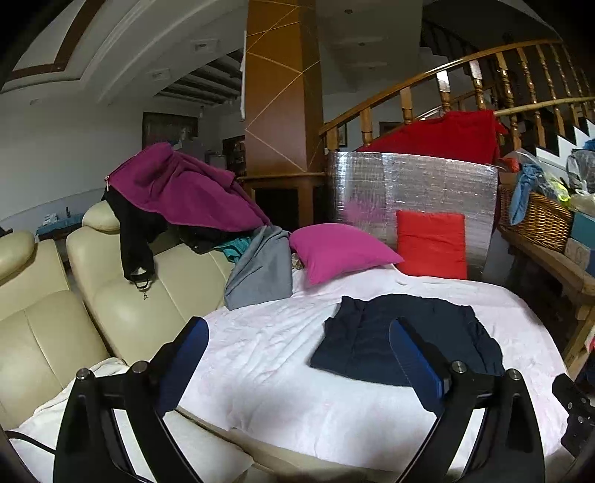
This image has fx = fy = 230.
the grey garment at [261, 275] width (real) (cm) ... 24
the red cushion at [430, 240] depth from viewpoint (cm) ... 107
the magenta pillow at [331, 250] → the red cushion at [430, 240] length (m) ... 0.62
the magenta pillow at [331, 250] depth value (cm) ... 86
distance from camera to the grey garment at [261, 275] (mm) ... 896
